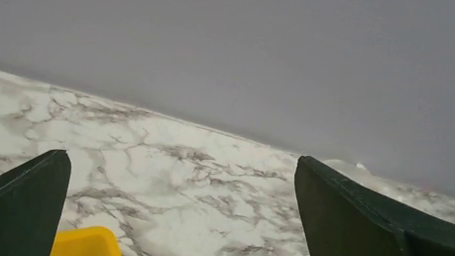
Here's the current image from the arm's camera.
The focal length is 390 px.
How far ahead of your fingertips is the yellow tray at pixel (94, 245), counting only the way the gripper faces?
8.0 cm
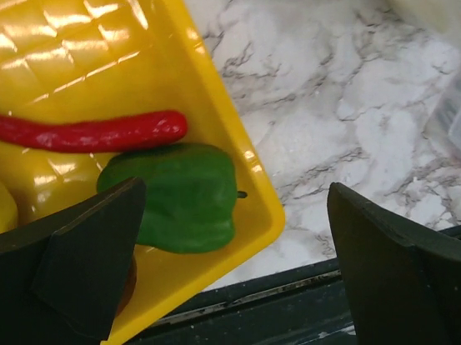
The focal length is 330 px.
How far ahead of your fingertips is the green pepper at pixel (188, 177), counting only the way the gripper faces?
3.2 cm
